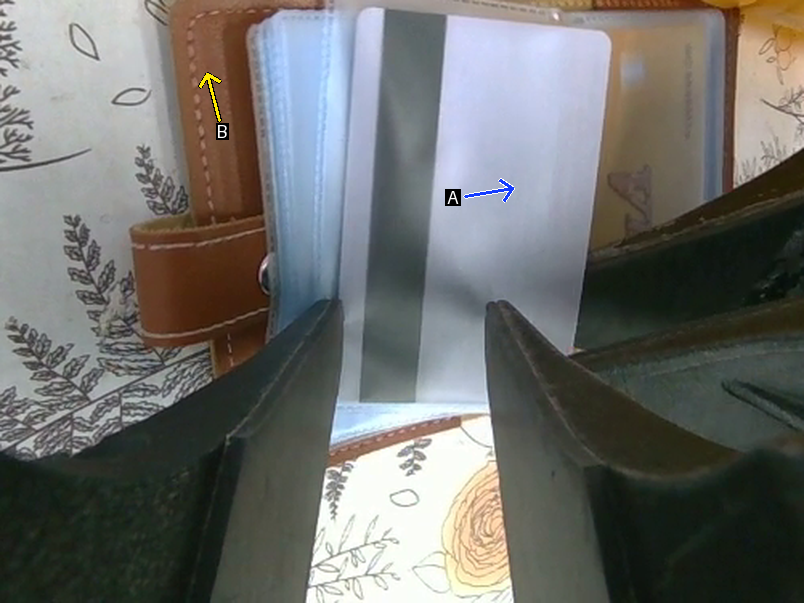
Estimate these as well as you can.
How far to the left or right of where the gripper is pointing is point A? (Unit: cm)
right: 2.2

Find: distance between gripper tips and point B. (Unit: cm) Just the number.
6.4

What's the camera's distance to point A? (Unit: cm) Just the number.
15.2

